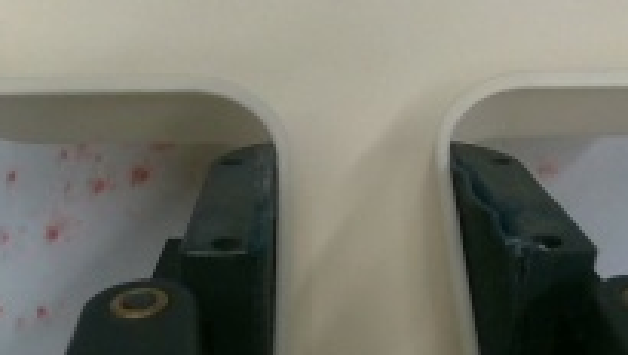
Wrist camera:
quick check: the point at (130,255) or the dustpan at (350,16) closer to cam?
Pretty sure it's the dustpan at (350,16).
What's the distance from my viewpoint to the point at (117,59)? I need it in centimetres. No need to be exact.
12cm from the camera.
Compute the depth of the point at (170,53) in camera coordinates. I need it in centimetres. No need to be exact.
About 12cm from the camera.
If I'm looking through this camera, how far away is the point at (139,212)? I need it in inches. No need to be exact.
Estimated at 6in.
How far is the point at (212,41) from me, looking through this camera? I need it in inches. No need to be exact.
Roughly 5in.
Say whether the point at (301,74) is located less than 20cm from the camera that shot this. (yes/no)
yes
